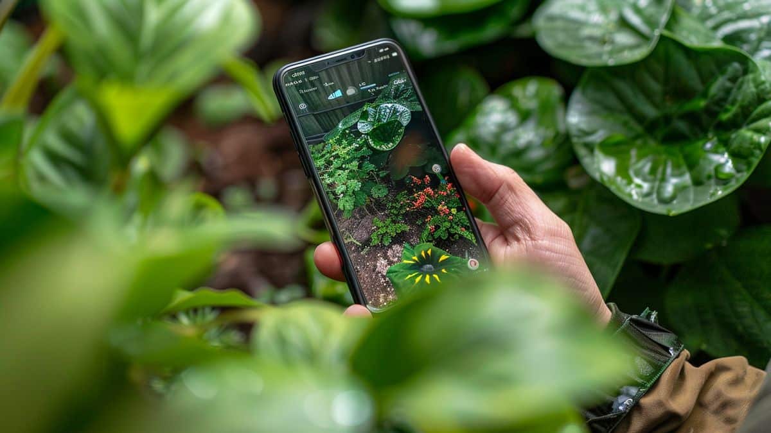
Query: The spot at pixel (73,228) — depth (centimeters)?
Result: 22.9
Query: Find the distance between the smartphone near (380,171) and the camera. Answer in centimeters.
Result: 48.1
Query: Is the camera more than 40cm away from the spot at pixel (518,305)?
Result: No
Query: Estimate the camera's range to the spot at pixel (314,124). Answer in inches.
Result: 18.7
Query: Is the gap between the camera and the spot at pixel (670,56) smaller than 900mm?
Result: Yes
